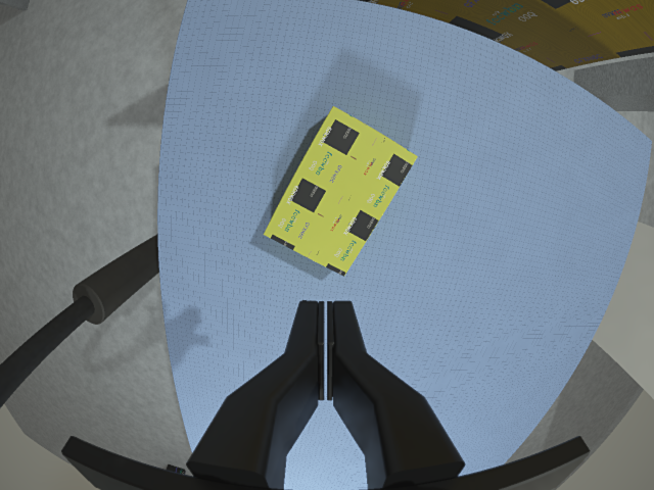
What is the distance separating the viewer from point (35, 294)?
143.8 cm

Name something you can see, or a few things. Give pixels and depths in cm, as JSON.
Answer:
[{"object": "box", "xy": [339, 192], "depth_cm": 34.2}]

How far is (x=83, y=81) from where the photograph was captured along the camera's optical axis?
103.1cm

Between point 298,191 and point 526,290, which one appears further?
point 526,290

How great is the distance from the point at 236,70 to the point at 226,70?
15 millimetres

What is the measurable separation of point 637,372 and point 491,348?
1.532 meters

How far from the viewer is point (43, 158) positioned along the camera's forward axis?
3.764 feet

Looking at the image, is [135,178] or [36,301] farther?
[36,301]

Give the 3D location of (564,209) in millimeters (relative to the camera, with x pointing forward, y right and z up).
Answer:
(397, 409, 61)

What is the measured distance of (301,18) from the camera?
0.317 metres

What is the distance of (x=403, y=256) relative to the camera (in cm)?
42.2

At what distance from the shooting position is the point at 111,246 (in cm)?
132.0

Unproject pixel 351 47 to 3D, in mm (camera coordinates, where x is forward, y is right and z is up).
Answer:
(331, 32, 259)

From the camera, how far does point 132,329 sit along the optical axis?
4.873 ft

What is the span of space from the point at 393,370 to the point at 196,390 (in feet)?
1.277

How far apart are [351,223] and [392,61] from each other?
0.738 feet

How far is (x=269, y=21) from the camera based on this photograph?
0.317 meters
